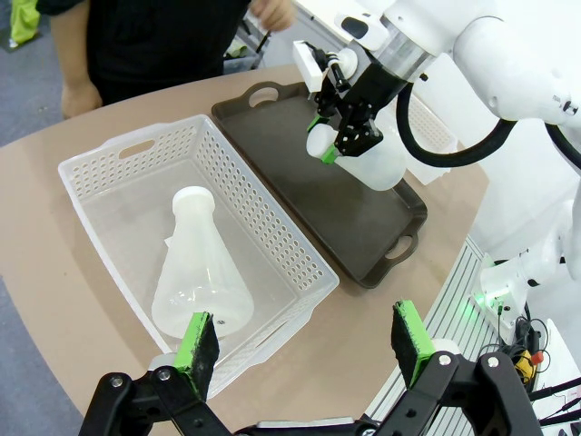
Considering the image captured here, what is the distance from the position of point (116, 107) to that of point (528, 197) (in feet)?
5.501

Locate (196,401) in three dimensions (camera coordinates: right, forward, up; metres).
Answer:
(-0.026, 0.080, -0.050)

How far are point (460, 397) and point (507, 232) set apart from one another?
68.28 inches

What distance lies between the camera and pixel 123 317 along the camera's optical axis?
1.064ft

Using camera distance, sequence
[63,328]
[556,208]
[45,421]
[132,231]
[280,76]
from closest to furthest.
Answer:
[63,328], [132,231], [280,76], [45,421], [556,208]

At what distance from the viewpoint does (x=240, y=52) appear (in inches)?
80.76

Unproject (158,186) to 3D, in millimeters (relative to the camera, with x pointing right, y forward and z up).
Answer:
(-179, 422, 48)

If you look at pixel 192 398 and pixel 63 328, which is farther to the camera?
pixel 63 328

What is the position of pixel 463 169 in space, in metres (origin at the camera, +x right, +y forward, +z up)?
(0.525, 0.891, 0.160)

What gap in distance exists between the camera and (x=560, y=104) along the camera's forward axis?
0.800 ft

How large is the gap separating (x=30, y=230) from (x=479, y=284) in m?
1.064

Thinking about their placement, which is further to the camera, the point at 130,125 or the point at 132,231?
the point at 130,125

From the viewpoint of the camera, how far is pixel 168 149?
0.417m

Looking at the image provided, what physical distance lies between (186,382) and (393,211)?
0.583 metres

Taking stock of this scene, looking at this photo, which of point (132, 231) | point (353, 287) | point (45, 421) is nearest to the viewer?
point (132, 231)

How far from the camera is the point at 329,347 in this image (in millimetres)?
420

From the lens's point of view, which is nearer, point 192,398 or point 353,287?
point 192,398

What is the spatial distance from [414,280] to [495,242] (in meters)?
1.305

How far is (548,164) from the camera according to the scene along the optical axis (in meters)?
1.171

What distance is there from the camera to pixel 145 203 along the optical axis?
40.1 cm

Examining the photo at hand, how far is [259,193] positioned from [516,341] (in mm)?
967

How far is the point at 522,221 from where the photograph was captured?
136.8cm

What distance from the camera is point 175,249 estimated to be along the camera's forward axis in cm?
32.5
